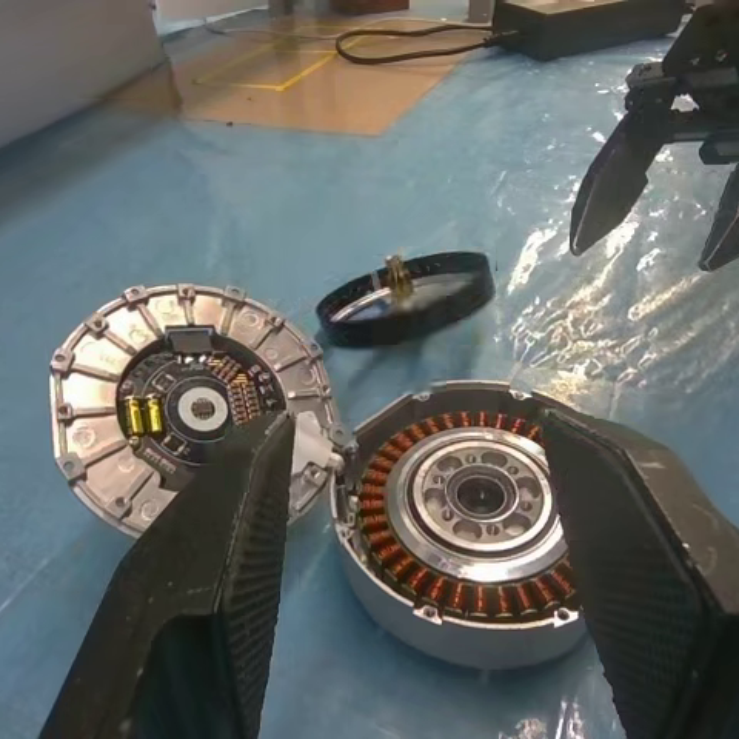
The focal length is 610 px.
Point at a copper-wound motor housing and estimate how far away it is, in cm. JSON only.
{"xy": [451, 542], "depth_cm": 18.0}
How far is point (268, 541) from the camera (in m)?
0.08
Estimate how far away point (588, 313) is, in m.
0.31
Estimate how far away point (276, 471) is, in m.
0.09
